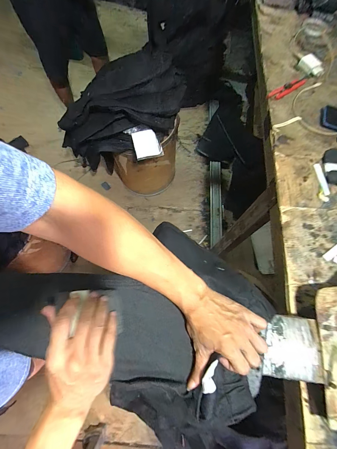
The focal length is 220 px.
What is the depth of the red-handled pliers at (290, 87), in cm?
65.2
